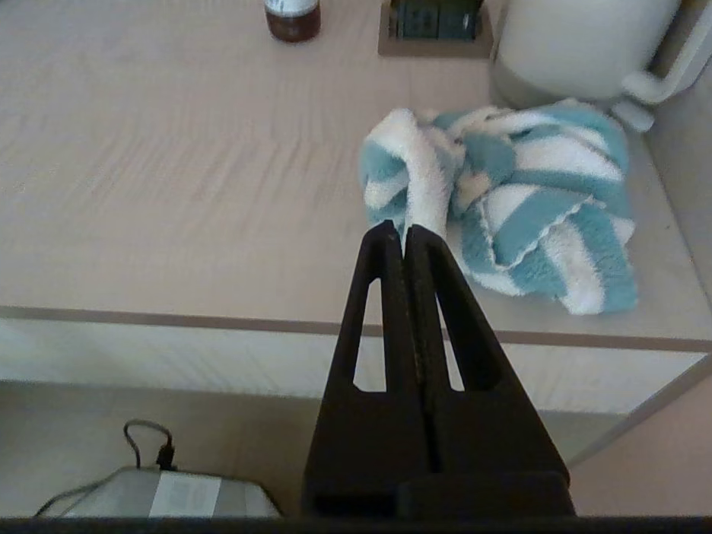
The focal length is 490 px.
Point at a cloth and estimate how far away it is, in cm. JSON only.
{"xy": [511, 203], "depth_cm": 35.0}
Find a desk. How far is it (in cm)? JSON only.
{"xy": [107, 176], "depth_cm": 46.8}
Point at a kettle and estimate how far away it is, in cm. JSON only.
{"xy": [583, 36], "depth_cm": 40.2}
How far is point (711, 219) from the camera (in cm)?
37.8
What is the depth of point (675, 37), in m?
0.400
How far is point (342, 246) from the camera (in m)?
0.418
